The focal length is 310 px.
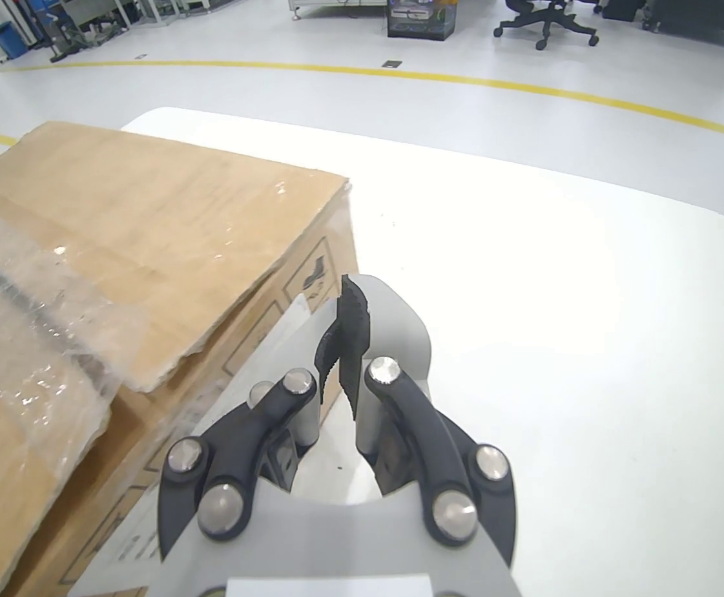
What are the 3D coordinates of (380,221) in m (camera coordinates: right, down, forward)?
(0.018, -0.088, 0.358)

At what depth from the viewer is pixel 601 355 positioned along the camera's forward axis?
25.0cm

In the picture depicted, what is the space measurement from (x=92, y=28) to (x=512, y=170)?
5515mm

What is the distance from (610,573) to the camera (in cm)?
17.4

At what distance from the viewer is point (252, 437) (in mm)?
70

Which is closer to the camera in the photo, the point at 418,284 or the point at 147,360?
the point at 147,360

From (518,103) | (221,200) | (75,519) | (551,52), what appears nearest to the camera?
(75,519)

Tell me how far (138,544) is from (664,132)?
2.224 metres

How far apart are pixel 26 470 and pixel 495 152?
1.690 meters

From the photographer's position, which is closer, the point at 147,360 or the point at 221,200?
the point at 147,360

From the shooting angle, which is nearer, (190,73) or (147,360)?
(147,360)

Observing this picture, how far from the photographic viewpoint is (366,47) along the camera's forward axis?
2233 millimetres

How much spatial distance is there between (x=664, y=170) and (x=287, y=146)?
166.7 centimetres

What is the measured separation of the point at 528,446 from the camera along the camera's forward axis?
0.219 meters

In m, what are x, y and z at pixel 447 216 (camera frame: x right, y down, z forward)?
(0.094, -0.092, 0.352)

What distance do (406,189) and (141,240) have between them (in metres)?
0.313

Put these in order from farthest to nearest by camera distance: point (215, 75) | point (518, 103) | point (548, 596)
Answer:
point (215, 75) → point (518, 103) → point (548, 596)

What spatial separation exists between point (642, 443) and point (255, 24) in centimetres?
404.3

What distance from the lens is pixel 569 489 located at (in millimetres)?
202

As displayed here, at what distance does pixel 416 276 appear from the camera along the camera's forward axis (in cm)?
30.9

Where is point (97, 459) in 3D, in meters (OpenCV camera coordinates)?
(-0.080, 0.049, 0.085)

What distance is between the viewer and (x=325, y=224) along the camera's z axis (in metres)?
0.139

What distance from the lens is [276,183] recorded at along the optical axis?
0.480ft
